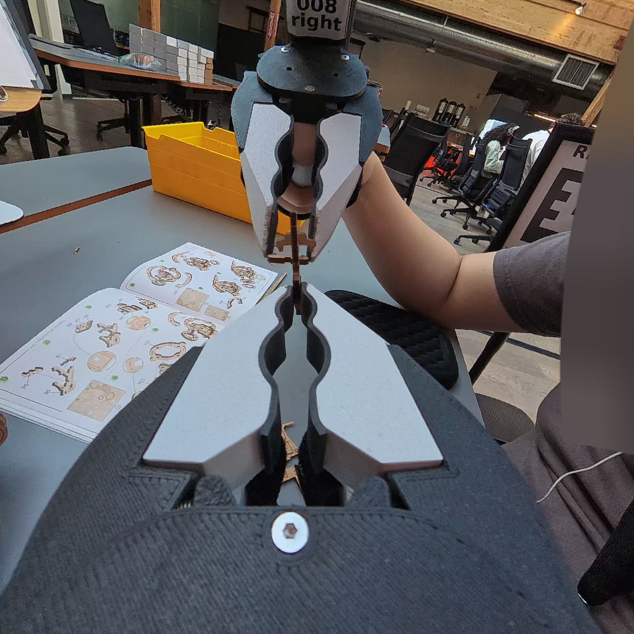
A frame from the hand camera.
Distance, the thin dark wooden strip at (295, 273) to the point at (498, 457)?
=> around 10.5 cm
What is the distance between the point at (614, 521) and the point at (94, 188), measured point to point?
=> around 74.8 cm
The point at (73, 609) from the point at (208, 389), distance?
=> around 4.4 cm
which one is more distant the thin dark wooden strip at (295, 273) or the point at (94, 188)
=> the point at (94, 188)
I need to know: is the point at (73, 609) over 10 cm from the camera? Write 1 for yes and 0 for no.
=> 0
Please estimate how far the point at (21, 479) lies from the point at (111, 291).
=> around 18.0 cm
